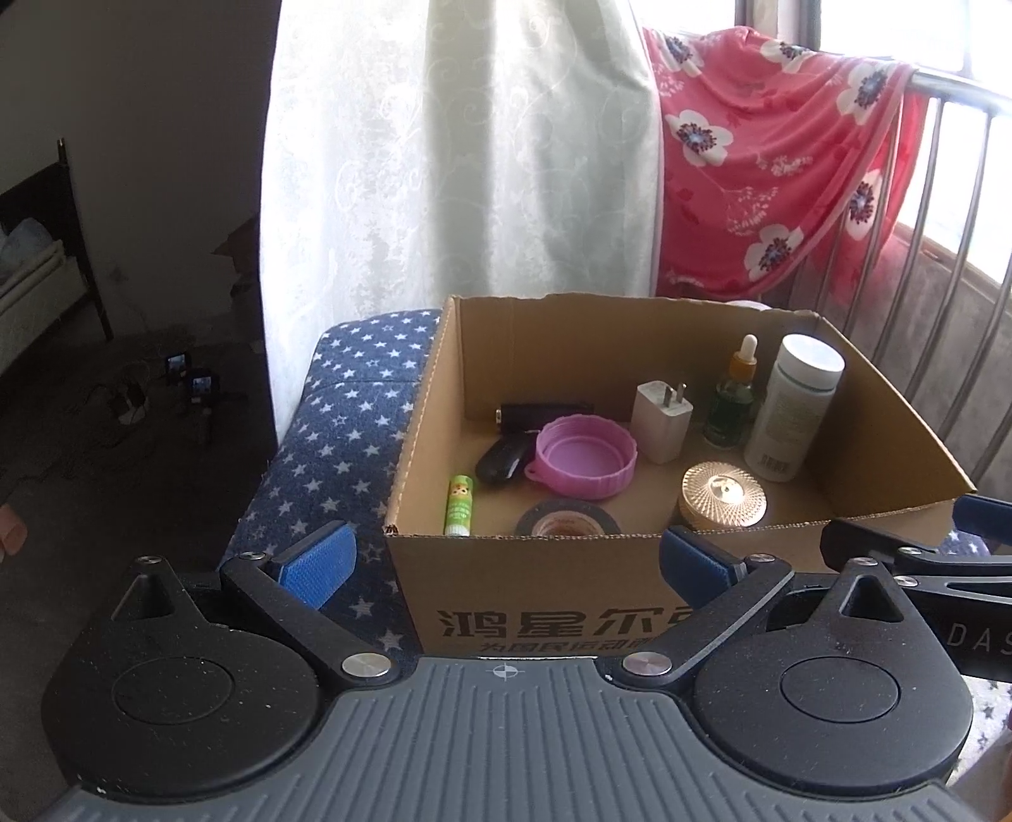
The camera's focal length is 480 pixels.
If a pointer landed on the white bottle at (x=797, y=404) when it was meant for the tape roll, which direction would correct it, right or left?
Left

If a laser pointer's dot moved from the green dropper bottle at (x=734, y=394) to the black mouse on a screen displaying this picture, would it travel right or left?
Left

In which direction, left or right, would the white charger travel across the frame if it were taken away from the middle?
Right

